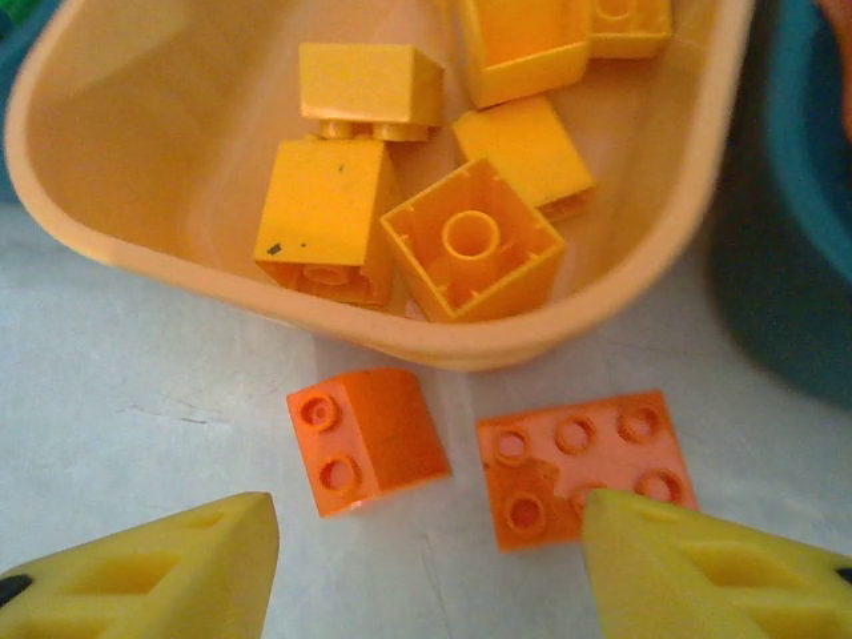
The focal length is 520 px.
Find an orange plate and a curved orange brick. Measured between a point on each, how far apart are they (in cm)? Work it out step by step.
Orange plate: at (586, 463), depth ≈ 12.7 cm
Curved orange brick: at (366, 437), depth ≈ 12.8 cm
Gap in the image plane ≈ 5.4 cm
Depth gap = 12.8 - 12.7 = 0.1 cm
Distance = √(gap in the image plane² + depth gap²) = √(5.4² + 0.1²) = 5.4 cm
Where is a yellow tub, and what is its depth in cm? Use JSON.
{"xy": [557, 336], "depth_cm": 9.2}
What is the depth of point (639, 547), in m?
0.070
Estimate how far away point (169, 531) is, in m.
0.074
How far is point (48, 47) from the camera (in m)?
0.129
